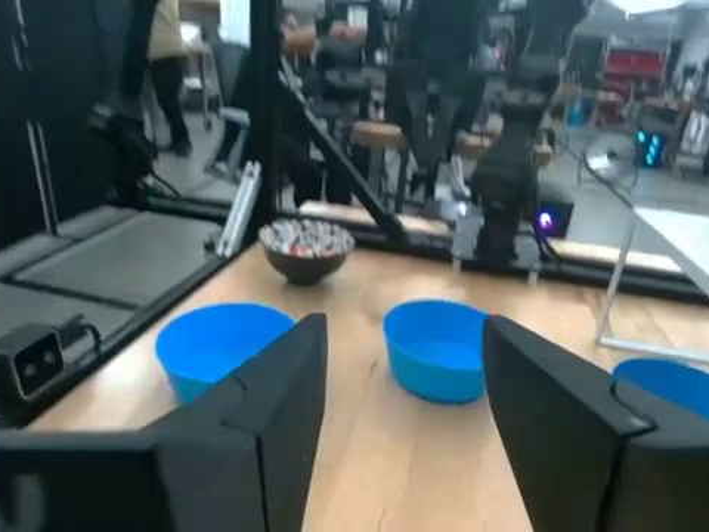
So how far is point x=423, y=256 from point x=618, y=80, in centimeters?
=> 311.4 centimeters
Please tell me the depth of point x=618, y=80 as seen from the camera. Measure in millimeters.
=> 3132 millimeters
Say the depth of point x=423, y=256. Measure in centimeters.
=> 78.0 centimeters
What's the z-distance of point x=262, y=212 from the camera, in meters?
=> 0.799 meters
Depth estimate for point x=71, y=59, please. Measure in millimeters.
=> 2754 millimeters
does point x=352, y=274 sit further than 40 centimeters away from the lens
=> Yes
